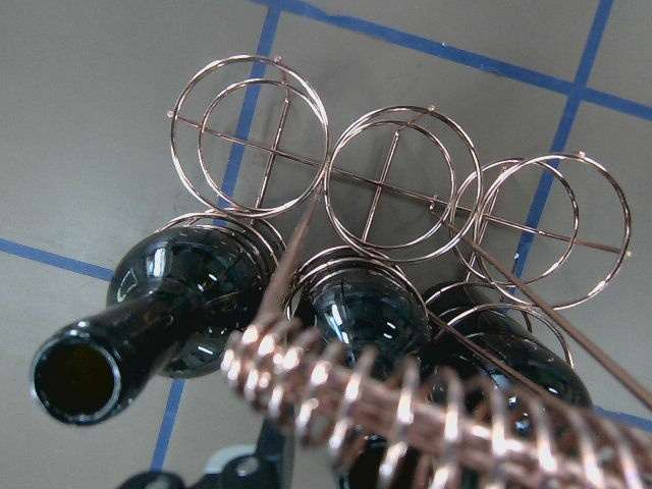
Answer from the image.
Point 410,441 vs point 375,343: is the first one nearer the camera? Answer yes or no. Yes
